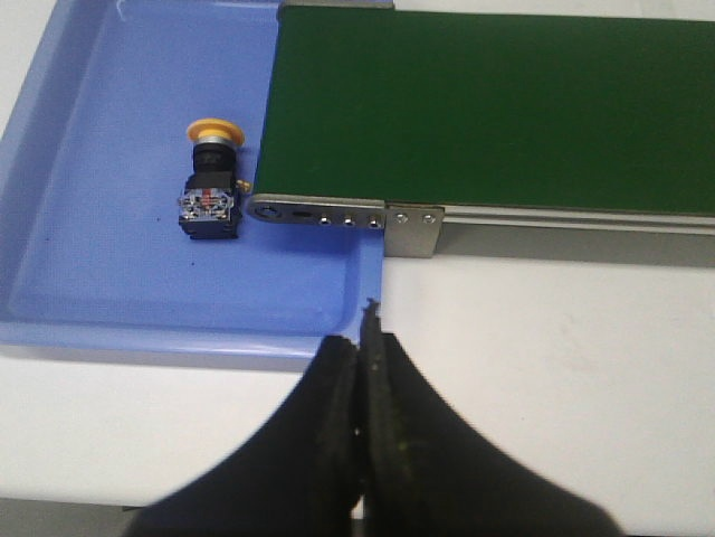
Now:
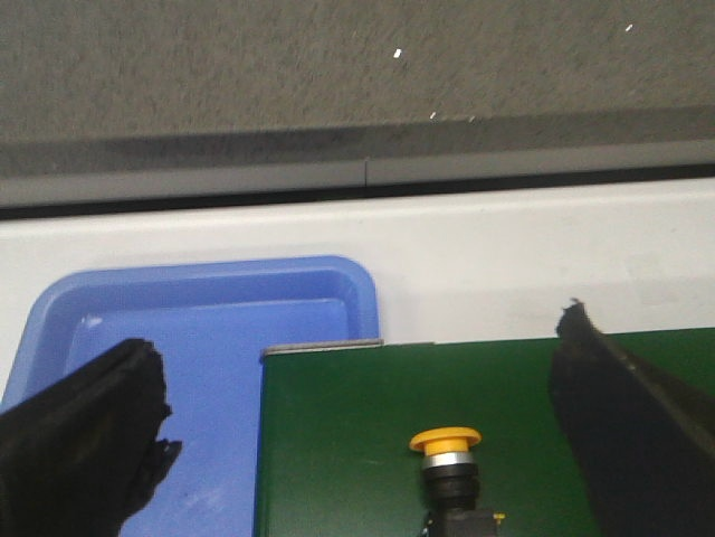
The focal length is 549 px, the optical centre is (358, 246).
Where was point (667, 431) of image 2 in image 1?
on the gripper
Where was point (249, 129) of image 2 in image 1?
out of view
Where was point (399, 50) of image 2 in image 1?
out of view
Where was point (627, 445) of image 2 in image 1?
on the gripper
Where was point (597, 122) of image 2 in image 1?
out of view
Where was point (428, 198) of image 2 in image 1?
out of view
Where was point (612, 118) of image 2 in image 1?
out of view
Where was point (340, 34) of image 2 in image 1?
out of view
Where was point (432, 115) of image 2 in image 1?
out of view
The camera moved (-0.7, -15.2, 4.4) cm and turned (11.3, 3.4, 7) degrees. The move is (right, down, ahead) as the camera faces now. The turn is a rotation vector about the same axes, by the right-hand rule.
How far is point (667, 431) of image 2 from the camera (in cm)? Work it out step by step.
In image 1: it moves with the camera, so can't triangulate
Depth ≈ 8.0 cm
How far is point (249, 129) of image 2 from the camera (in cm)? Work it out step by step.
In image 1: out of view, so can't triangulate
Depth ≈ 43.4 cm
